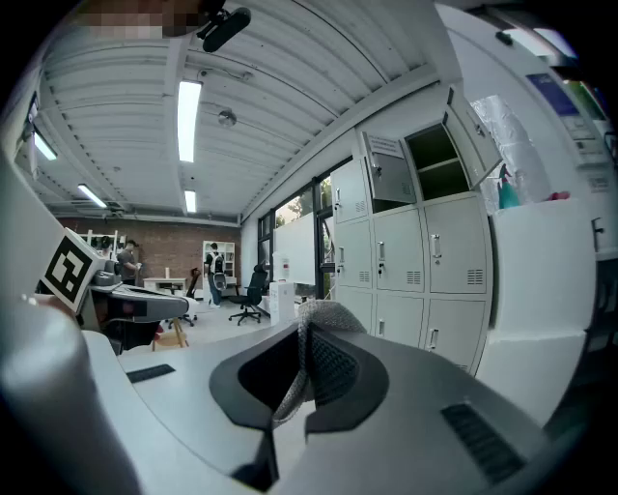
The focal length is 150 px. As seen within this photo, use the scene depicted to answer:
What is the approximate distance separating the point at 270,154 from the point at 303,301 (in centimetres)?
249.5

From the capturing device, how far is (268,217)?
14.070 feet

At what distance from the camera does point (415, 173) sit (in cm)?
62.7

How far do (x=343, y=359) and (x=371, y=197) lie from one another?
3.146 feet

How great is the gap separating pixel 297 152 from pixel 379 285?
7.906ft

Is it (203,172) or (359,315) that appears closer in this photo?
(359,315)

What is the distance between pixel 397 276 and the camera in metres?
0.698

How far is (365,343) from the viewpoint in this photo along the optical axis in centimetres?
7.0

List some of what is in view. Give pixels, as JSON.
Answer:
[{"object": "cloth", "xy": [326, 312]}]

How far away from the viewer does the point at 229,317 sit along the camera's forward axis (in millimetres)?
2630

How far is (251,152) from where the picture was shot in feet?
6.875

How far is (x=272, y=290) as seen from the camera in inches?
86.43

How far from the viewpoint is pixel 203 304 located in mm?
3456

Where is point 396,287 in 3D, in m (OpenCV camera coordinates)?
(0.479, 0.208, 0.696)

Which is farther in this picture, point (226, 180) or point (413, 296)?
point (226, 180)

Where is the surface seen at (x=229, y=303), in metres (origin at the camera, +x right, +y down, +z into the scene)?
(-2.239, 1.571, 3.797)

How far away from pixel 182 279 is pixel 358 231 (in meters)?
4.918

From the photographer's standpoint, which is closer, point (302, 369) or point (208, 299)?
point (302, 369)
